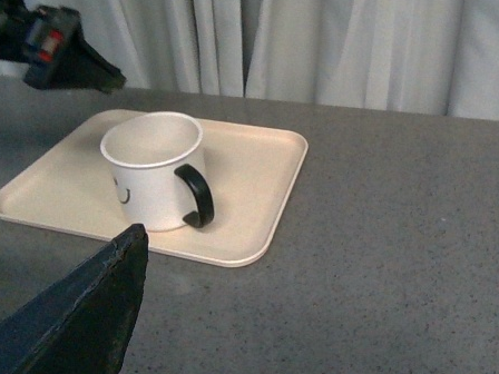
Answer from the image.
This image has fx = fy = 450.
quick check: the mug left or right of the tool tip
Left.
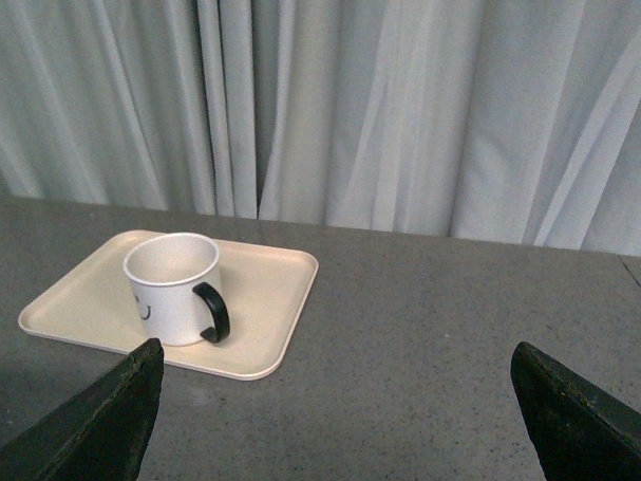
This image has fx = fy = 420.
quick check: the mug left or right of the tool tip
Left.
